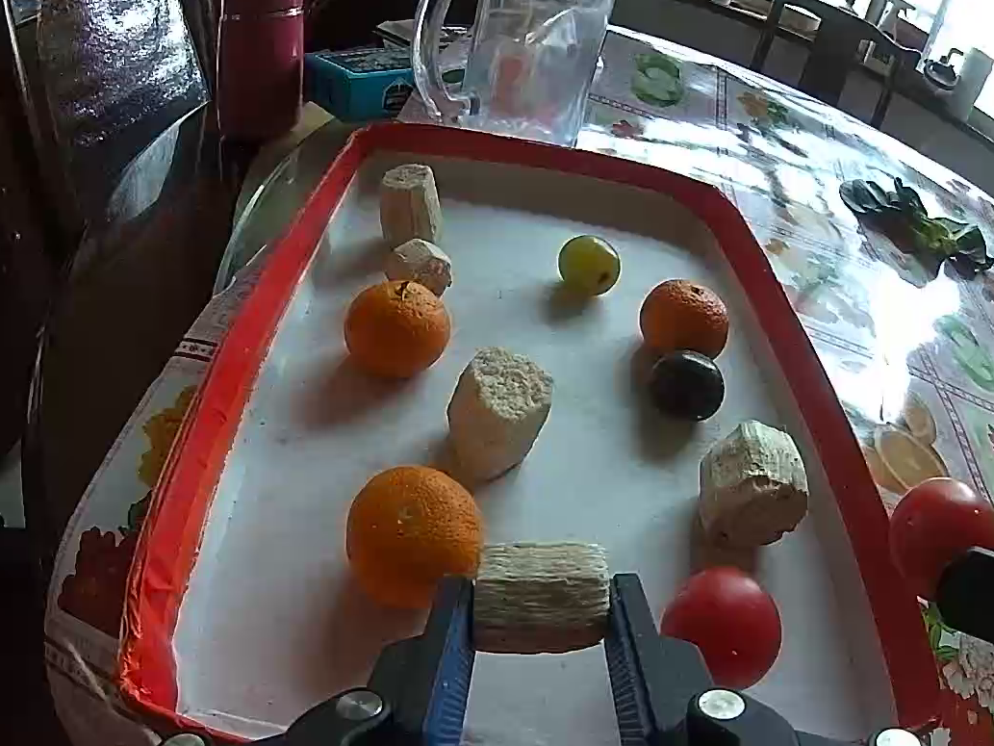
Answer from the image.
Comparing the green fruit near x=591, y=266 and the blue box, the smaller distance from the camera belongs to the green fruit.
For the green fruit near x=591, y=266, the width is 0.025 m.
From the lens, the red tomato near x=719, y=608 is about 0.134 m away.
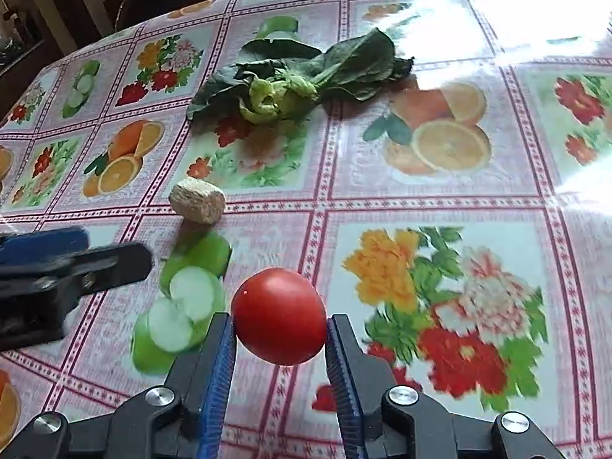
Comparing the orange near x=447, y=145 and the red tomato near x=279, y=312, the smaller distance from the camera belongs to the red tomato.
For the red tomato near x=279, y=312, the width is 0.033 m.
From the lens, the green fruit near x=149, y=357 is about 0.172 m away.
